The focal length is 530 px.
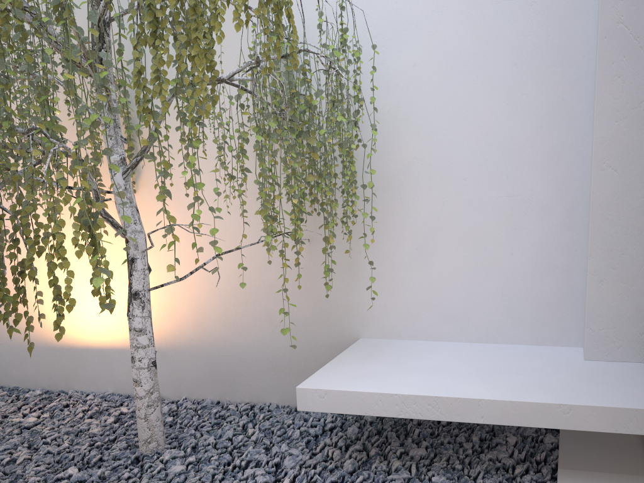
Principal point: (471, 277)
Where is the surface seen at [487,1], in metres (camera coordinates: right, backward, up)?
(0.05, -2.41, 1.25)

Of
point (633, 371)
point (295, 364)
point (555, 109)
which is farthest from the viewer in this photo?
point (295, 364)

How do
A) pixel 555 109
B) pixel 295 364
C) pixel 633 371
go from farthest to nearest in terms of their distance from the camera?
pixel 295 364 > pixel 555 109 > pixel 633 371

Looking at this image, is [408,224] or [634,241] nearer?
[634,241]

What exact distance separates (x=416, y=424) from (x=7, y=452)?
1.93m

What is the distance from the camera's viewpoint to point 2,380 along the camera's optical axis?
3329 mm

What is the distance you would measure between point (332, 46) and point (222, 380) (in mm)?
1952

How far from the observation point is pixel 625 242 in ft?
7.55

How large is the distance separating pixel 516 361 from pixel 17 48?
2.71 m

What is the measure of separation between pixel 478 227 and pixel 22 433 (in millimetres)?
2533

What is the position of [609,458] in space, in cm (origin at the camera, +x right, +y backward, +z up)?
(62, -232, -79)

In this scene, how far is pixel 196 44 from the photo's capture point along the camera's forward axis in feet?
4.99

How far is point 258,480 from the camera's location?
87.4 inches

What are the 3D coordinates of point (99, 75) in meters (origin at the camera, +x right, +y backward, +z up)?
(-1.08, -1.52, 0.58)

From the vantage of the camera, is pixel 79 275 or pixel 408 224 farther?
pixel 79 275

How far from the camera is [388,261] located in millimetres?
2716

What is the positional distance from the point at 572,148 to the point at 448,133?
23.4 inches

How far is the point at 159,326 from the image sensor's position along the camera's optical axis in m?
3.04

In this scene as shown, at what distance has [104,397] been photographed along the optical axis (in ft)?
10.3

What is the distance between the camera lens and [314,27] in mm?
2572

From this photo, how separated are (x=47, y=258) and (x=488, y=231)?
170cm

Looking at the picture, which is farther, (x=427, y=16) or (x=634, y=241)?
(x=427, y=16)

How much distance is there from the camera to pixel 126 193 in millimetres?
2297
